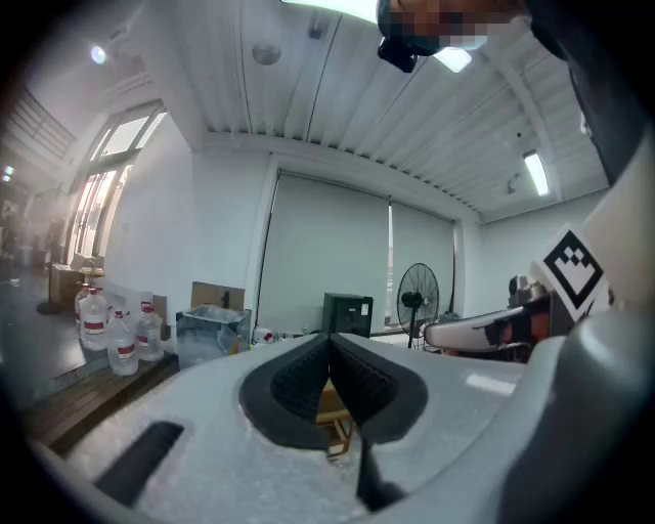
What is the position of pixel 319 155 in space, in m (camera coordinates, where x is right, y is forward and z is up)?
(-0.108, 1.852, 1.386)

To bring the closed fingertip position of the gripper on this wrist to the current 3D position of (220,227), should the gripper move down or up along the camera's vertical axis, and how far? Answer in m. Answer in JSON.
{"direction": "up", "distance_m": 0.392}

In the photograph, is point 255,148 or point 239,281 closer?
point 239,281

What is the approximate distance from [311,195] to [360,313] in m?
1.619

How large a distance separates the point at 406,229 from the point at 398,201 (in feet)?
1.719

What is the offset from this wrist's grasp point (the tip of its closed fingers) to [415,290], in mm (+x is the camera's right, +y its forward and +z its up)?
(970, 1477, -307)

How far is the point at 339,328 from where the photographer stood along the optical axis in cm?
129.5

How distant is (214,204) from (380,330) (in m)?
2.736

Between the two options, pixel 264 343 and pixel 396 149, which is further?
pixel 396 149

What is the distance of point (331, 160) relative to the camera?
1.895 meters

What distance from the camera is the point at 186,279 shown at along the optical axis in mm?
1331

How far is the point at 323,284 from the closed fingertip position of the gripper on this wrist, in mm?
1850

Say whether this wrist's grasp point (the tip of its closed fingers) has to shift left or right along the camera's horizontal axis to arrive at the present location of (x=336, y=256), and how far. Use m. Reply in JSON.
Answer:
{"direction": "right", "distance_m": 0.101}

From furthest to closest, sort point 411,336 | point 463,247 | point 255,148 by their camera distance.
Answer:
point 463,247 > point 255,148 > point 411,336

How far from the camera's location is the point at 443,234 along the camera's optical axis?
2759 millimetres

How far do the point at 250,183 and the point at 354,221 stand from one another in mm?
1467

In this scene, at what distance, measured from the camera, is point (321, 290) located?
192.2 cm

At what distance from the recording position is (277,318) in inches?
68.60

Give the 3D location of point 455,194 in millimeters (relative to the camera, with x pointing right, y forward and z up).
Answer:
(2598, 2484, 1285)

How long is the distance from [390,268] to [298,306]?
1.443 metres

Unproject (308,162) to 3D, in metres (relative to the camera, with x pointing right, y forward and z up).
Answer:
(-0.259, 1.874, 1.289)

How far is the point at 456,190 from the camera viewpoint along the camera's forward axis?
92.93 inches

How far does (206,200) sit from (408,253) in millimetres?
2977

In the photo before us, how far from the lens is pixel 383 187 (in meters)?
2.233

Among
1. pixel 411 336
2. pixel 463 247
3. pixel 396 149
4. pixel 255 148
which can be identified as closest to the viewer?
pixel 411 336

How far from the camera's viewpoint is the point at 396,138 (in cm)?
162.8
